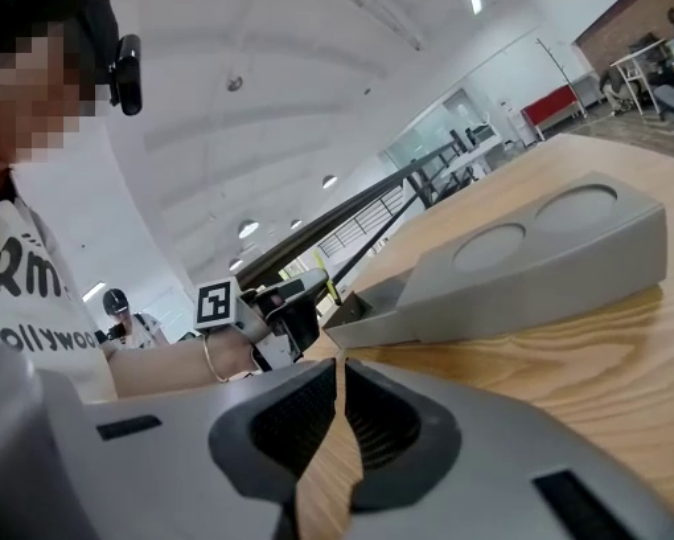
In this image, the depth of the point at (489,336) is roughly 0.154 meters.
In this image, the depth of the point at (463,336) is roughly 0.170 meters.
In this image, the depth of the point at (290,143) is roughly 3.995 meters.
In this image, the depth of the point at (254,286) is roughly 0.605 meters.
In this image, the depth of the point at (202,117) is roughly 2.039 meters.
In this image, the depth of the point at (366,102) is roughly 4.039 meters.
